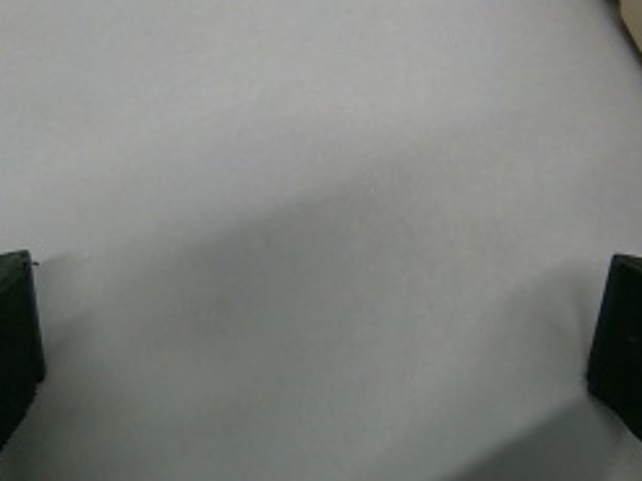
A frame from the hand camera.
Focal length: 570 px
Estimate the distance between the camera and the spot at pixel 107,349. Measure in cm.
8.9 centimetres
Estimate the distance between the camera and the spot at pixel 424,165. Measure in cm.
12.3 centimetres
Estimate the distance between the camera and the spot at pixel 211,97. Measure in cm.
12.5 centimetres
Estimate the distance between the camera and the spot at pixel 323,323. Measure in cm.
10.8 centimetres
Estimate the distance between the camera and the spot at pixel 198,440. Measure in cm.
8.9 centimetres
